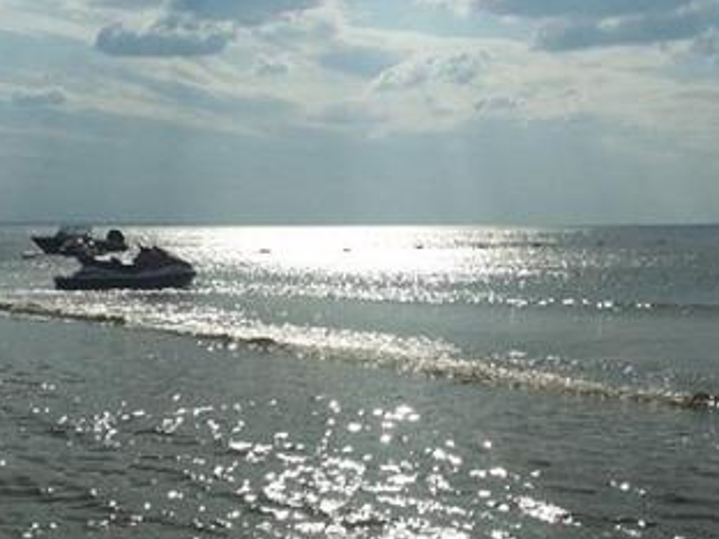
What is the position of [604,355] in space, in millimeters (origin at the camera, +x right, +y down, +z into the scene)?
(7093, 2492, 32786)

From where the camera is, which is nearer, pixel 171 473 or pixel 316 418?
pixel 171 473

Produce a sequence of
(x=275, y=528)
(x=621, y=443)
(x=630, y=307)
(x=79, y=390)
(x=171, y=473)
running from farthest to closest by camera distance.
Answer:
1. (x=630, y=307)
2. (x=79, y=390)
3. (x=621, y=443)
4. (x=171, y=473)
5. (x=275, y=528)

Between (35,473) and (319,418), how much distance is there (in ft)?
20.2

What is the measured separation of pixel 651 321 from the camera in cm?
4660

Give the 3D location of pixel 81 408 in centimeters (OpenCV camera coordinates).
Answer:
(-478, 242, 2014)

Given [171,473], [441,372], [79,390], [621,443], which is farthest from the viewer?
[441,372]

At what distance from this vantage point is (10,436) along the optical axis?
17006mm

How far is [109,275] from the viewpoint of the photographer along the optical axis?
6419 cm

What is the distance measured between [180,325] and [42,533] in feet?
102

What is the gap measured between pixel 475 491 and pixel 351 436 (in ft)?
14.5

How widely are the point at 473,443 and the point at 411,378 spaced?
29.7 feet

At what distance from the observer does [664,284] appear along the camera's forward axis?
77.2 meters

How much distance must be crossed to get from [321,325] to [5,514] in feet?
107

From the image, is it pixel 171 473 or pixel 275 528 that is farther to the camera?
pixel 171 473

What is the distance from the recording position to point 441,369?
27.8 metres

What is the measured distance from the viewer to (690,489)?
13585 mm

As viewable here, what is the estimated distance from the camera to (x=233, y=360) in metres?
29.8

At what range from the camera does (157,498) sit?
42.5ft

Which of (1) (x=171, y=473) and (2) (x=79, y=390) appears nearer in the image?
(1) (x=171, y=473)

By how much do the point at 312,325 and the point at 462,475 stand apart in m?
30.5

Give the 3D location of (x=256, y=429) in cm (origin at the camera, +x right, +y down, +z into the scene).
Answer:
(-161, 252, 1814)

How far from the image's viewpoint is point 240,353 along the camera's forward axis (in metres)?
31.8
